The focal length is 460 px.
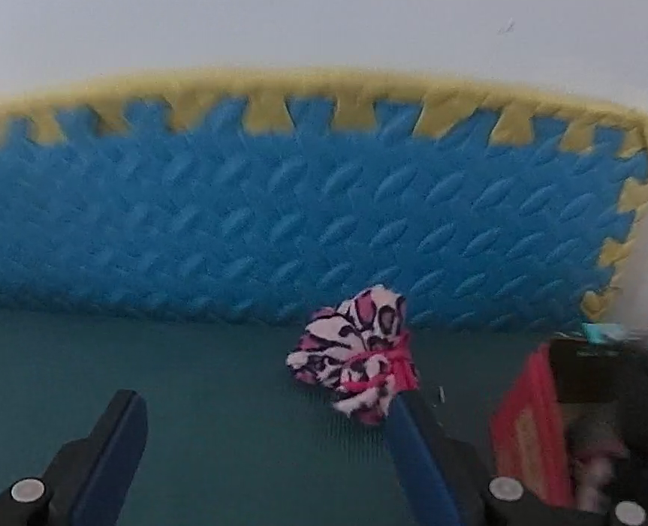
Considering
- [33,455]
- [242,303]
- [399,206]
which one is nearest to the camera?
[33,455]

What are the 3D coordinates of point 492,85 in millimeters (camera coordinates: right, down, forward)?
(97, -99, 235)

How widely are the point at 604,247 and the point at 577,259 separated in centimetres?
2.5

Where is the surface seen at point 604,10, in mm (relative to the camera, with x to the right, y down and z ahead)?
(178, -154, 215)

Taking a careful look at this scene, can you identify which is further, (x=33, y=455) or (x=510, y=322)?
(x=510, y=322)

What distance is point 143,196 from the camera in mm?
262

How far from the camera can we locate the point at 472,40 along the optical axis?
232 millimetres

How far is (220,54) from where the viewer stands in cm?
23.3

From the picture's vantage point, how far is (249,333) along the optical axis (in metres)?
0.22

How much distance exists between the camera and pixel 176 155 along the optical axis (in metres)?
0.25

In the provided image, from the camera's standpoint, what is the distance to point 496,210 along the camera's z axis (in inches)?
10.71

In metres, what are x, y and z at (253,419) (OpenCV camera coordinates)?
(-0.028, 0.064, 0.179)

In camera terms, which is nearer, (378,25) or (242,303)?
(378,25)

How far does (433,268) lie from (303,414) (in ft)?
0.49

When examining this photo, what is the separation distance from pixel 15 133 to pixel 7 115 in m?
0.01

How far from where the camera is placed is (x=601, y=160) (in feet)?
0.82

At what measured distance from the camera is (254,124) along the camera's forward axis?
0.24 meters

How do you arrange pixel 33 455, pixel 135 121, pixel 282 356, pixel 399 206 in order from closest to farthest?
pixel 33 455 < pixel 282 356 < pixel 135 121 < pixel 399 206

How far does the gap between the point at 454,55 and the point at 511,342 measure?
0.527 ft

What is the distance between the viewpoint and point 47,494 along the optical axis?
62 millimetres

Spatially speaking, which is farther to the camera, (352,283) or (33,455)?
(352,283)

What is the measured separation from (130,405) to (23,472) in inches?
4.29

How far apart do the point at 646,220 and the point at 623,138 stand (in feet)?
0.29
